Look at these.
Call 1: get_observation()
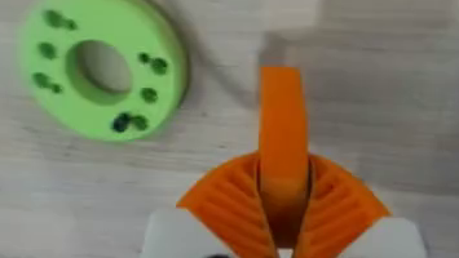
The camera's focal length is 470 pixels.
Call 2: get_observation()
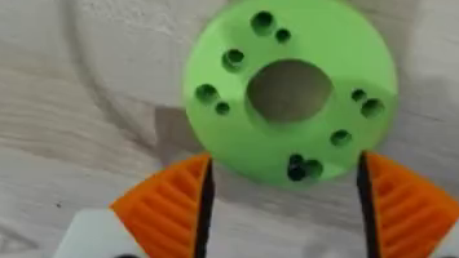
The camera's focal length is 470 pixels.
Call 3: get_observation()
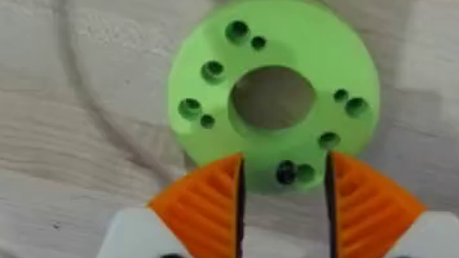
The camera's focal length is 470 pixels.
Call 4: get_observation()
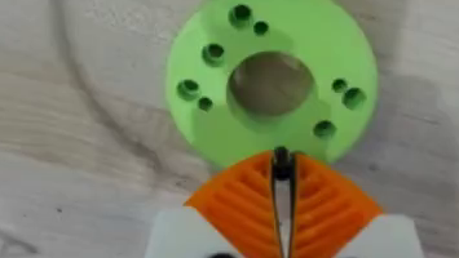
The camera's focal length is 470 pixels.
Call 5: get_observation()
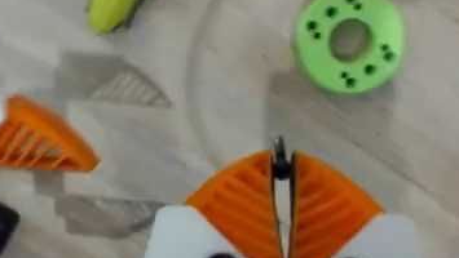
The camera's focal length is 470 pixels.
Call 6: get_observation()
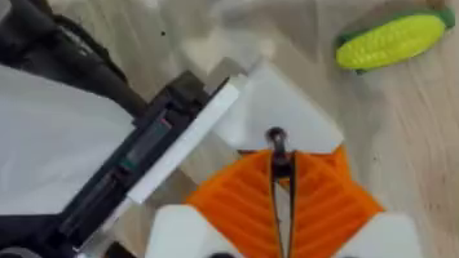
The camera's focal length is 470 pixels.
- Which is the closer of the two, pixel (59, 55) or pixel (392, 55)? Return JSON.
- {"result": "pixel (59, 55)"}
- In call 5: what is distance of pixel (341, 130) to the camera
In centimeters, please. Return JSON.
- {"result_cm": 42.8}
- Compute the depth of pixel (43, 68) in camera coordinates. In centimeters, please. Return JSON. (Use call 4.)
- {"result_cm": 22.5}
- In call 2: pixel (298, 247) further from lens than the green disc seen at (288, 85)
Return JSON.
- {"result": true}
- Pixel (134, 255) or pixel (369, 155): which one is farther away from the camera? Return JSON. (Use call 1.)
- {"result": "pixel (134, 255)"}
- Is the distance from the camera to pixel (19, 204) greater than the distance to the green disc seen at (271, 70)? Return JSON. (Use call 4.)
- {"result": true}
